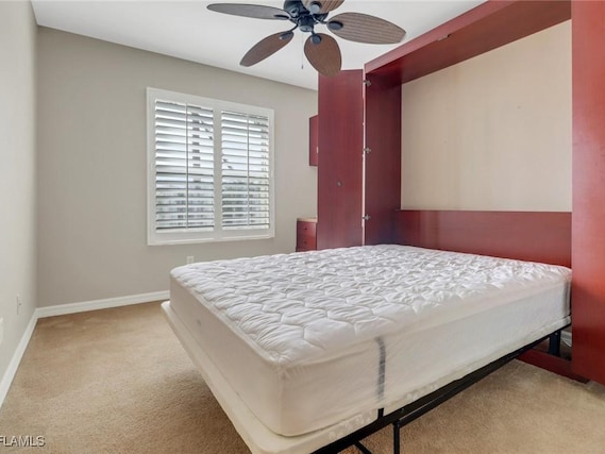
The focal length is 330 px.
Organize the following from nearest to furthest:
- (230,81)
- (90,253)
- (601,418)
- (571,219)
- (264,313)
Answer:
(264,313) → (601,418) → (571,219) → (90,253) → (230,81)

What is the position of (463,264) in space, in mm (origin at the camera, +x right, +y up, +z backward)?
(1072, -248, -2189)

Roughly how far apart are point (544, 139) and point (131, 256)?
3.89 m

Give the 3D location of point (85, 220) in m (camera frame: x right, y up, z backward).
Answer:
(-2.13, 0.06, -3.33)

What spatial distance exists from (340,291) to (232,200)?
9.40 feet

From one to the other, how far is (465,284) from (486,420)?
647 millimetres

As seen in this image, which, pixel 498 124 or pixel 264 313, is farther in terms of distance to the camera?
pixel 498 124

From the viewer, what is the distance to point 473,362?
136cm

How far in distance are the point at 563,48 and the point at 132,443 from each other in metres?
3.46

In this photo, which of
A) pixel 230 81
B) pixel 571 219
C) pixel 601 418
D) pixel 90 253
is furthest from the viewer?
pixel 230 81

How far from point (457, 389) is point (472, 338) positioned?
0.21 meters

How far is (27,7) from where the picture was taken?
102 inches

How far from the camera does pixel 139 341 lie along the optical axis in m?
2.57

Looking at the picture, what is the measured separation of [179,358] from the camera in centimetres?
227

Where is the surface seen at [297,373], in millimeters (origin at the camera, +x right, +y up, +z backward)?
(-14, -404, -916)

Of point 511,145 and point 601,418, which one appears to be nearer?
point 601,418

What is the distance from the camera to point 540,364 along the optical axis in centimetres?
206

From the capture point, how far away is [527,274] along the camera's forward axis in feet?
5.79

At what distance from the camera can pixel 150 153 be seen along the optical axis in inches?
142

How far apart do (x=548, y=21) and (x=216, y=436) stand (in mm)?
3230

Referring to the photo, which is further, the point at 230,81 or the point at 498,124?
the point at 230,81

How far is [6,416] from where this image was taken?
164 centimetres

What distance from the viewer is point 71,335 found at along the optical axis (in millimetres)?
2693
